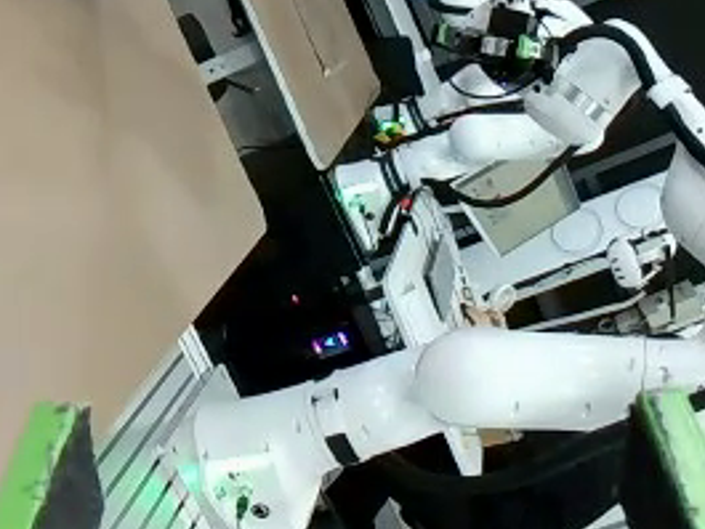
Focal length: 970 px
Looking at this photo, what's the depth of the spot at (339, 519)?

Estimated at 2886 mm.

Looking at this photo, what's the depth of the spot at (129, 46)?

Estimated at 1029 mm.

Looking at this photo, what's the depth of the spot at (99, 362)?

Estimated at 761 mm.

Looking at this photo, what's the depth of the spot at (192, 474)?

Estimated at 1092 mm.

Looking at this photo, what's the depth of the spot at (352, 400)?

Estimated at 1098 mm.

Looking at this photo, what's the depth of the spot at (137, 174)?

Estimated at 941 mm.

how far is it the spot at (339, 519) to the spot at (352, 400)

About 1895 mm.

